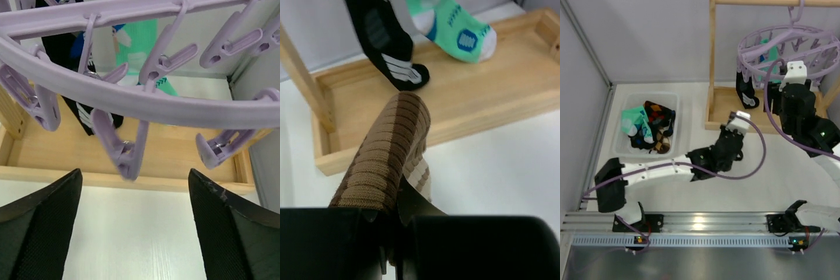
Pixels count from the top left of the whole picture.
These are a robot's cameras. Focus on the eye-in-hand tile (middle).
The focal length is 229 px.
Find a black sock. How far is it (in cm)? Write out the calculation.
Pixel: (381, 40)
Edges: (364, 54), (405, 31)
Size in pixels = √((405 − 364)² + (54 − 31)²) = 47 px
Real size ≈ 7.8 cm
Distance = focal length × real size ÷ size in pixels = 229 × 7.8 ÷ 47 = 38.0 cm
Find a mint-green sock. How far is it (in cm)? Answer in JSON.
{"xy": [455, 32], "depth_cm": 48.8}
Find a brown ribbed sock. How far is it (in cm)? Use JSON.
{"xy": [385, 157], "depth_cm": 9.3}
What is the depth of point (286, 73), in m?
0.614
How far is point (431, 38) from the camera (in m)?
0.469
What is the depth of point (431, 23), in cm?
44.4
